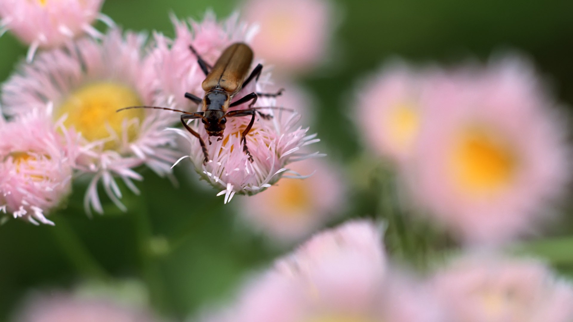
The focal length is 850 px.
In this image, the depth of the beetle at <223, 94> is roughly 8.3 cm.
